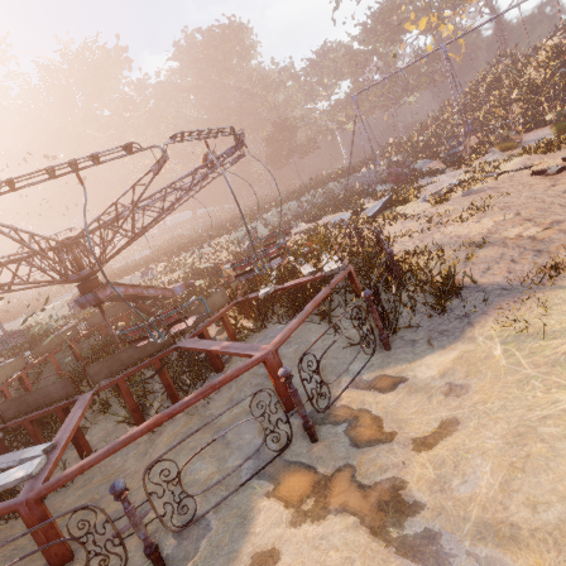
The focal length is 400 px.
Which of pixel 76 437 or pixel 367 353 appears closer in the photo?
pixel 367 353

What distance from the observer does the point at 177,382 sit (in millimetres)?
8303

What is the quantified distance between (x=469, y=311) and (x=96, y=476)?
6.46 metres

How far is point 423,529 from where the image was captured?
3.42m

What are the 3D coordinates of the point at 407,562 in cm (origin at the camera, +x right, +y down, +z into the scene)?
(92, 208, 323)

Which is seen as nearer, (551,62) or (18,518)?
(18,518)

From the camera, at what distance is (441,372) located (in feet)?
17.0

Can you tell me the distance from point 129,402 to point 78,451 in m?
1.21

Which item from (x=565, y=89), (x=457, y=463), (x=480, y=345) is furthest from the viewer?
(x=565, y=89)

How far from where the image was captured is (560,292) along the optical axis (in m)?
5.40

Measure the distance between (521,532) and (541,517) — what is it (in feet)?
0.59

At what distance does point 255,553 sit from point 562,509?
2.48 metres

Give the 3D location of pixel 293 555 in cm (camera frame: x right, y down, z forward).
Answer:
(8, 232, 364)

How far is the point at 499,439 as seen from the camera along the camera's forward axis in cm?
381

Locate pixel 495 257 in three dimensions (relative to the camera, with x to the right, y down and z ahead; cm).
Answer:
(377, -49, 740)

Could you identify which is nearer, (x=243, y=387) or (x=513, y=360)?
(x=513, y=360)

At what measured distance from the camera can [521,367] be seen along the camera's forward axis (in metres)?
4.61

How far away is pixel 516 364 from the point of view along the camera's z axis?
4.67m

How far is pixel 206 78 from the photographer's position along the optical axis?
61.0 metres

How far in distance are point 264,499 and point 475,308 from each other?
375 cm

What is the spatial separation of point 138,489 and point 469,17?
23690mm

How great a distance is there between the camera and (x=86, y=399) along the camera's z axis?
6617 mm

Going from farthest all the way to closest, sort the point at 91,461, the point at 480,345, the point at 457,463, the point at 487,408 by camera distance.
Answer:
the point at 480,345, the point at 91,461, the point at 487,408, the point at 457,463
